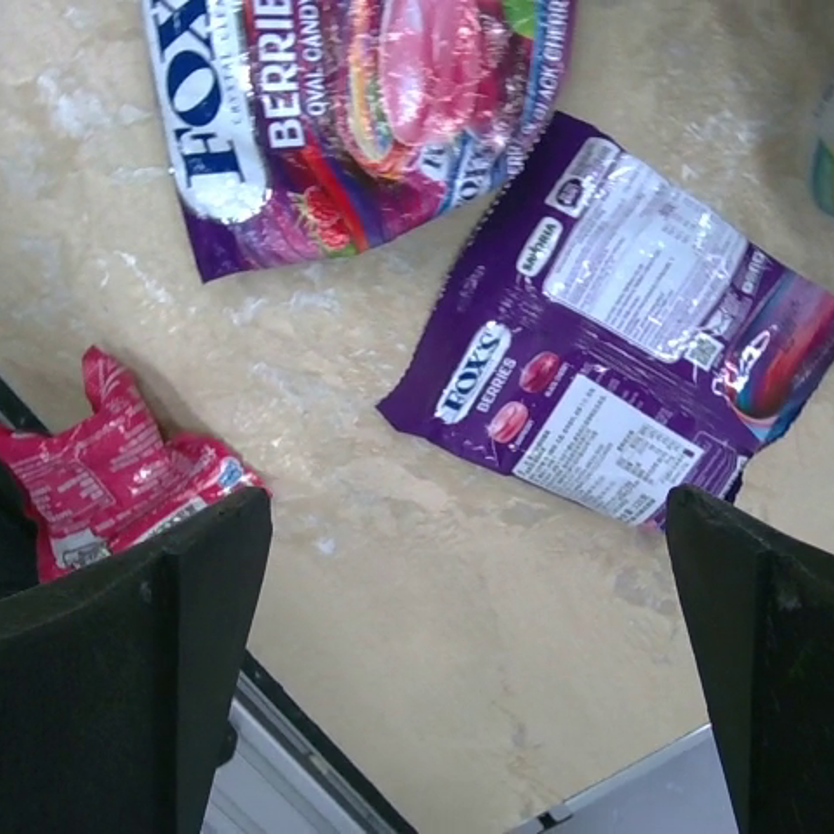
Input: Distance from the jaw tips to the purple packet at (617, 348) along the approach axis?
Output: Approximately 10.9 cm.
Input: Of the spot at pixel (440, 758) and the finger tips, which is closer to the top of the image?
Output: The finger tips.
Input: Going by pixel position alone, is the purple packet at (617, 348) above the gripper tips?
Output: Yes.
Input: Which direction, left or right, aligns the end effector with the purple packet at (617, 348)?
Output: Right.
